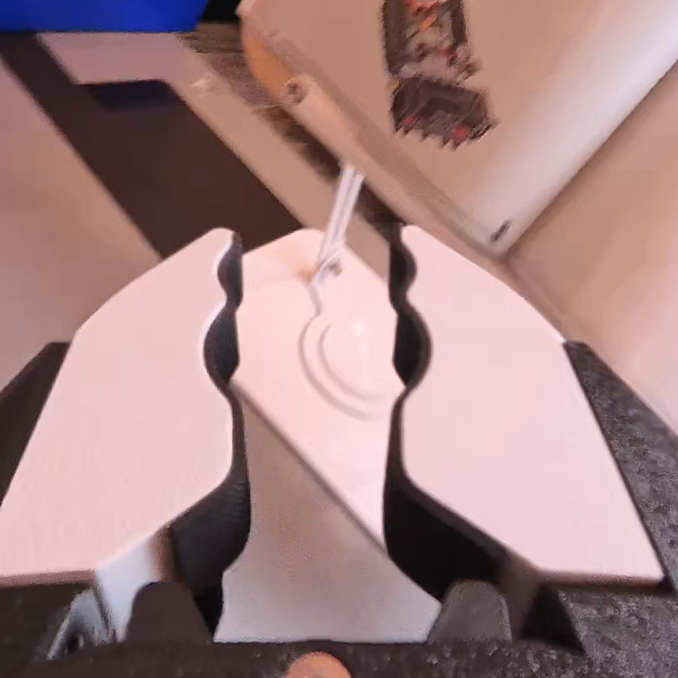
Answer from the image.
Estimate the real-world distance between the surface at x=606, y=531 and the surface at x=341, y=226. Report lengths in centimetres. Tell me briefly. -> A string stretched from the surface at x=606, y=531 to the surface at x=341, y=226 would measure 34 cm.
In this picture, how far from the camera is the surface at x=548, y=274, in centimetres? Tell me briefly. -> The depth of the surface at x=548, y=274 is 24 cm.
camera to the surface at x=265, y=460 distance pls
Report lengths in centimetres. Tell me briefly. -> From the viewpoint of this photo, the surface at x=265, y=460 is 34 cm away.
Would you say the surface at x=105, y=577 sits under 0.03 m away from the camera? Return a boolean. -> False
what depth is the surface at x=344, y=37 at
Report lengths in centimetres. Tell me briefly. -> From the lens, the surface at x=344, y=37 is about 27 cm away.
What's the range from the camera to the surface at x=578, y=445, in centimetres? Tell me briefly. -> Seen from the camera, the surface at x=578, y=445 lies at a depth of 8 cm.
